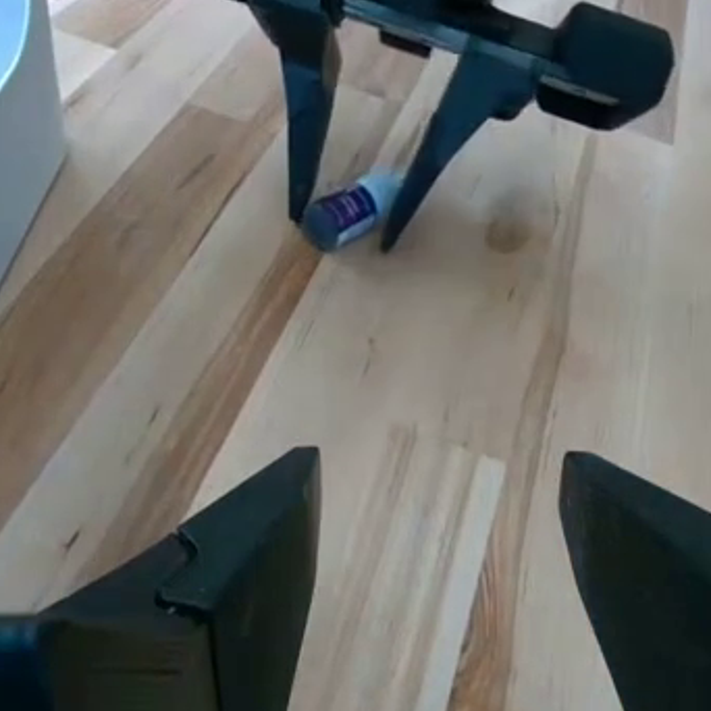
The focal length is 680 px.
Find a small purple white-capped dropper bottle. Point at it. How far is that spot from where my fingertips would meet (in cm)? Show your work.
Where the fingertips would meet: at (454, 485), depth ≈ 11.0 cm
Small purple white-capped dropper bottle: at (344, 208), depth ≈ 25.9 cm
Forward = object depth - fingertip depth = 25.9 - 11.0 = 14.9 cm
Right of the fingertips ≈ -2.9 cm
Down from the fingertips ≈ -8.0 cm
Distance = sqrt(forward^2 + right^2 + down^2) = sqrt(14.9^2 + (-2.9)^2 + (-8.0)^2) = 17.2 cm
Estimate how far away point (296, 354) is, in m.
0.238
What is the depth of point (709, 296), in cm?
29.1
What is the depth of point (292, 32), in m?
0.243
